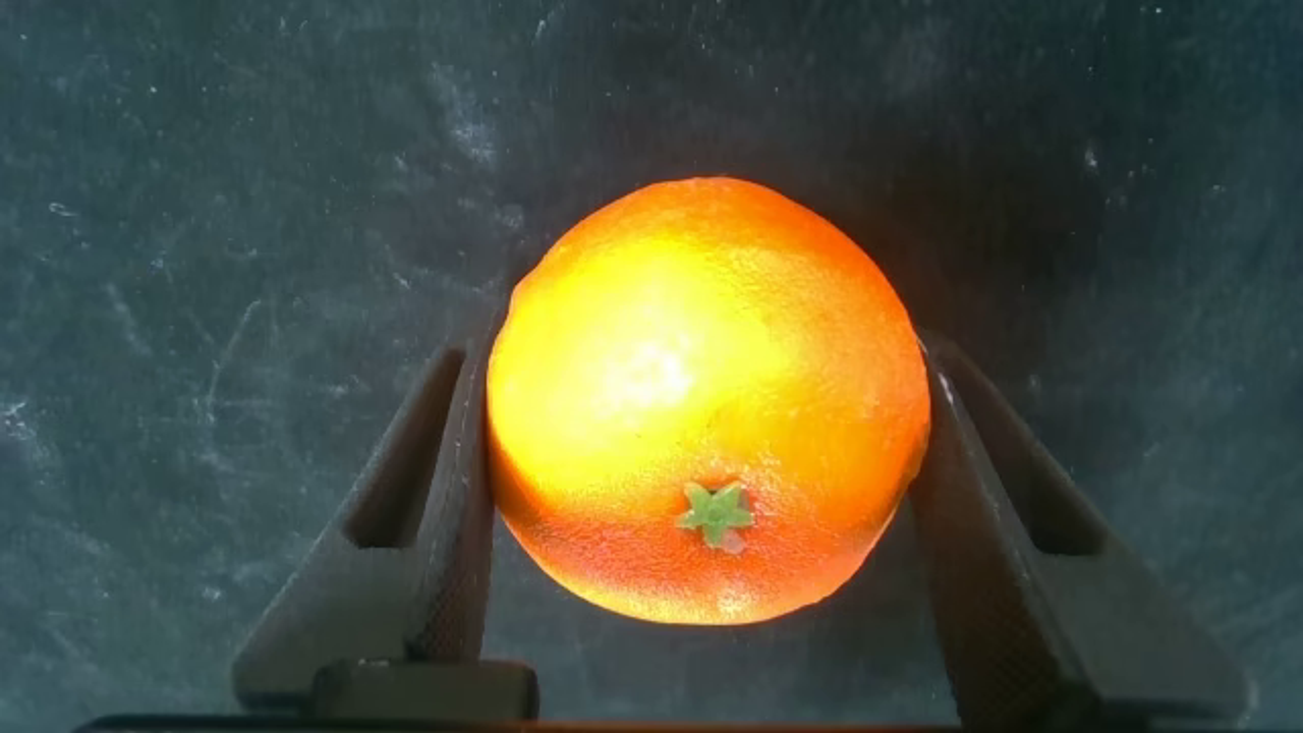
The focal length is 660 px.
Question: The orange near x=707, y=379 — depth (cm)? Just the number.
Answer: 8.4

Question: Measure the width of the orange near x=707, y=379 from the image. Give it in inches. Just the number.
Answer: 2.6

